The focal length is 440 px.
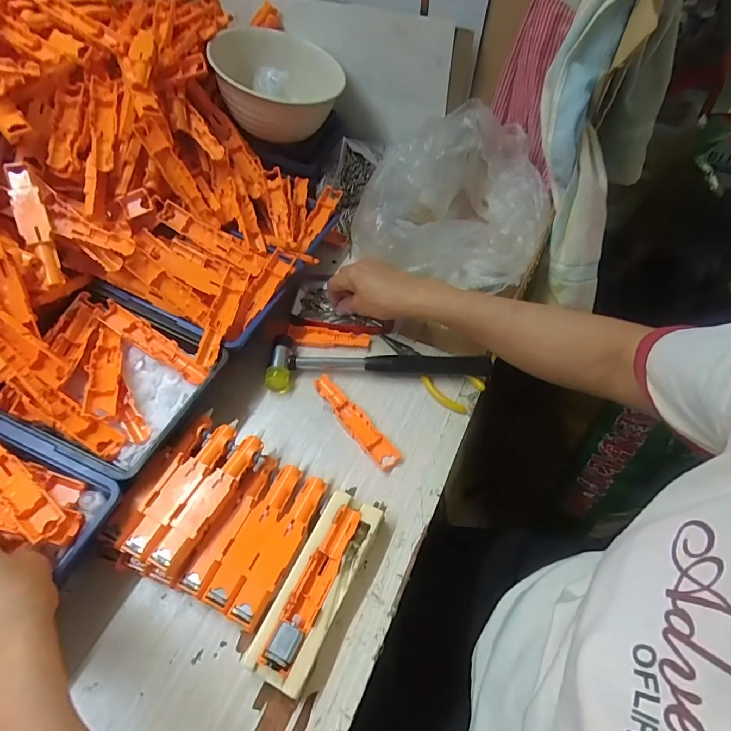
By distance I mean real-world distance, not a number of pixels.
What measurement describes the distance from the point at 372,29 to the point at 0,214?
0.49 m

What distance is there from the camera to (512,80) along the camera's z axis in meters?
0.53

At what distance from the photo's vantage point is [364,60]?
2.105ft

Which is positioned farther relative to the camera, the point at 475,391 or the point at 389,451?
the point at 475,391

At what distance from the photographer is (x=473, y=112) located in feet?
1.73

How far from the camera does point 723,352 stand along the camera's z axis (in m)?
0.27

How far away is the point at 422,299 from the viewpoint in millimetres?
431

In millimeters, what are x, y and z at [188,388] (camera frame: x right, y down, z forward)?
(-164, 22, 406)

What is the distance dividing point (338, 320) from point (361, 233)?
0.342 feet

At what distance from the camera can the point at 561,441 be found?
71.0cm

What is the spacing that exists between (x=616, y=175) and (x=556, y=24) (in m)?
0.19

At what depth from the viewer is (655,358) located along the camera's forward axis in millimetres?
323

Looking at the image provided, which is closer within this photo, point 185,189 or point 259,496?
point 259,496

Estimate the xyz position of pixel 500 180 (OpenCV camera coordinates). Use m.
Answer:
(0.166, -0.228, 0.538)

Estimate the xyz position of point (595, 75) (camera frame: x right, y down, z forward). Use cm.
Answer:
(21.5, -27.0, 40.6)

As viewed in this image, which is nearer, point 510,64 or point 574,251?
point 574,251

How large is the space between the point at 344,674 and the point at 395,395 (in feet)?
0.81

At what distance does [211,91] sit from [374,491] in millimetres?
518

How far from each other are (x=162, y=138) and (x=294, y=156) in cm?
19.0

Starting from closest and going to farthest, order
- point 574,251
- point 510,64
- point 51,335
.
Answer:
point 51,335
point 574,251
point 510,64

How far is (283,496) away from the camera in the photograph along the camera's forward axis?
374 millimetres

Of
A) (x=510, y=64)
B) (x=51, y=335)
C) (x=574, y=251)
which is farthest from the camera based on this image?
(x=510, y=64)

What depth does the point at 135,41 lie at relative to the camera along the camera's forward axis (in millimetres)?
472
